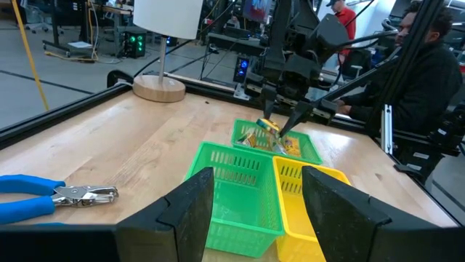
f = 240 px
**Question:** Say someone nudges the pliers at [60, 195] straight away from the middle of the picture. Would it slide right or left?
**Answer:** Left.

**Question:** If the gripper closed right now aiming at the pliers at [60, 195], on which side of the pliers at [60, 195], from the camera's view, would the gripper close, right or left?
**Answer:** Right.

